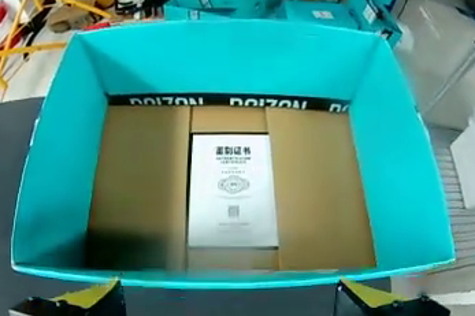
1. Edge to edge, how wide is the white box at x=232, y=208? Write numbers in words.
Eleven centimetres.
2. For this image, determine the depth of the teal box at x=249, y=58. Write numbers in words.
Thirty-five centimetres.
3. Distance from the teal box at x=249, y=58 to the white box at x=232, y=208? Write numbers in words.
Twenty centimetres.
